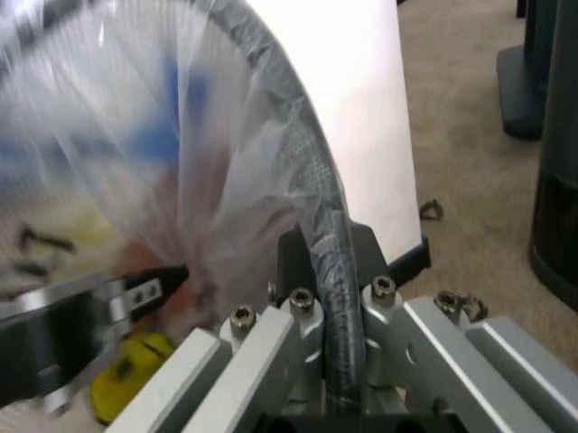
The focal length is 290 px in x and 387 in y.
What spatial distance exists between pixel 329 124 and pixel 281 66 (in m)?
0.38

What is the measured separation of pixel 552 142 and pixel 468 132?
0.51 m

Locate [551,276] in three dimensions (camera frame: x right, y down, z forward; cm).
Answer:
(43.8, 6.9, 47.9)

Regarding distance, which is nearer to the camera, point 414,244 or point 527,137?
point 414,244

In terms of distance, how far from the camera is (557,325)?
455 mm

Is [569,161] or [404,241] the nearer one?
[569,161]

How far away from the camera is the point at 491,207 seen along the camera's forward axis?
0.67 meters

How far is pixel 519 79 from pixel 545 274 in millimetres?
563

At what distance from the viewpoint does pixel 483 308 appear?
0.52 m

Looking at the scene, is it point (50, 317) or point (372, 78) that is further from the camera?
point (372, 78)

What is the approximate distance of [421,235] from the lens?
608mm

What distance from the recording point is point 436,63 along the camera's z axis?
4.332 feet

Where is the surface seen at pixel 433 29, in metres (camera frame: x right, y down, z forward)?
(0.840, -0.817, 1.657)

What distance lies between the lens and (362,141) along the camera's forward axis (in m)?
0.49

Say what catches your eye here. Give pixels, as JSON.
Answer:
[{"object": "garbage bag", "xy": [181, 180]}]

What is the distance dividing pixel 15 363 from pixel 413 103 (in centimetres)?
125.2

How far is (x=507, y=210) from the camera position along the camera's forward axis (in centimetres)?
64.4

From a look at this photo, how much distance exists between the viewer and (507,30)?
129.5 cm
